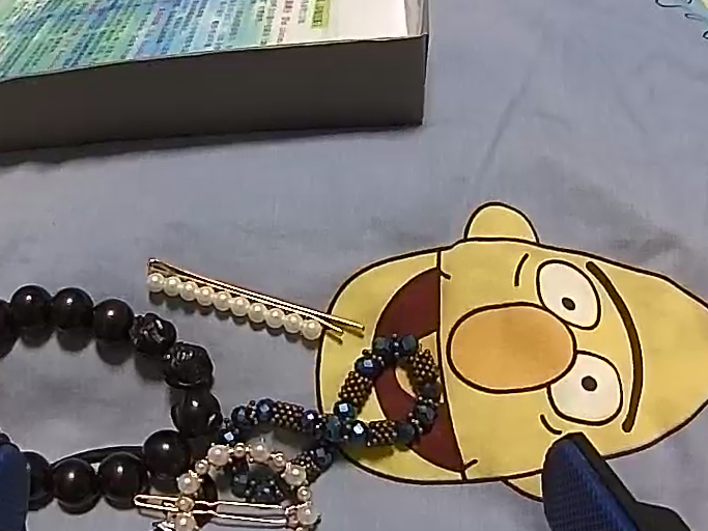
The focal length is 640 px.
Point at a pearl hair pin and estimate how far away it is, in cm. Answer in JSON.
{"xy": [169, 279], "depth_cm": 19.6}
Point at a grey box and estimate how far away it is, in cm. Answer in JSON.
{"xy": [341, 83], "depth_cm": 20.5}
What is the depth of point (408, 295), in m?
0.188
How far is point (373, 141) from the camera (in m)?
0.212
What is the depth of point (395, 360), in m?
0.184
